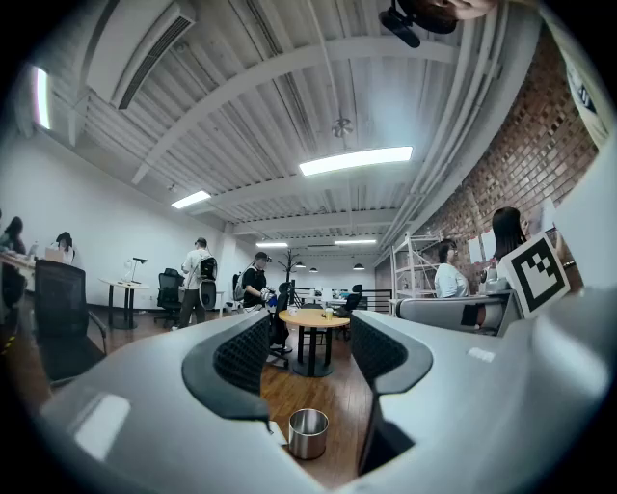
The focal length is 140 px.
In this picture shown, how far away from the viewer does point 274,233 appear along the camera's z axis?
17.809 feet

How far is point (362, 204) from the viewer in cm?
319.7

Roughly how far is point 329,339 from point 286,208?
2987 millimetres

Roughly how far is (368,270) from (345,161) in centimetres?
464.8

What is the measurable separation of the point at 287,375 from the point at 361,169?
2.98 m

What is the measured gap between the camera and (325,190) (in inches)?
111.55

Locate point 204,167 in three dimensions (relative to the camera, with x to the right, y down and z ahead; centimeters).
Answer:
(-185.6, -132.5, 207.2)

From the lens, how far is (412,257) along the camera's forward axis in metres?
1.94

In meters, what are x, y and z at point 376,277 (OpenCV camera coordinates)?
(2.452, 1.296, 5.038)

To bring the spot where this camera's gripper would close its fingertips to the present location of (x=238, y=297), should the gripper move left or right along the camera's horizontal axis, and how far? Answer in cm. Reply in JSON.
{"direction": "left", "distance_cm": 104.1}

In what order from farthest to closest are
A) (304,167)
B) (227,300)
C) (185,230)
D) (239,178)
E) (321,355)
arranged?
(227,300) > (185,230) > (239,178) > (321,355) > (304,167)

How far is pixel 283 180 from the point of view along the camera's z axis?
2.43 metres

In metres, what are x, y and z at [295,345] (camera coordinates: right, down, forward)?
(-0.261, 1.847, 2.269)

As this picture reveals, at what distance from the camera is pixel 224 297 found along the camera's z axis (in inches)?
159.66

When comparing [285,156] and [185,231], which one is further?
[185,231]

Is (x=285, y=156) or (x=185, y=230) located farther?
(x=185, y=230)

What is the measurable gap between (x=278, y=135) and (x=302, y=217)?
2.40 meters

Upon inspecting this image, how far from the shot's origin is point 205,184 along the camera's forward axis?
8.379 ft

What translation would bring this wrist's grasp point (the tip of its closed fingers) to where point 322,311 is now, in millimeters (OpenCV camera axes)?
(184, 1018, 2026)

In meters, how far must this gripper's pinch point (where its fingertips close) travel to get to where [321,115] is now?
1.96

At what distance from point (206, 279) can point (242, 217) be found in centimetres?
267.2

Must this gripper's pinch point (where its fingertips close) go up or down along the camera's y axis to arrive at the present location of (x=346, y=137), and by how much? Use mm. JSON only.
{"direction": "up", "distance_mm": 1402}

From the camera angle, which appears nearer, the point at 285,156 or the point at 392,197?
the point at 285,156

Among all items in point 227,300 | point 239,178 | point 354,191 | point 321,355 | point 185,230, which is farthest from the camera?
point 227,300

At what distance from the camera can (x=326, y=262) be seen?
5751 mm

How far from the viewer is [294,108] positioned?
1.27 metres

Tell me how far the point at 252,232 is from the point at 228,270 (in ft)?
4.93
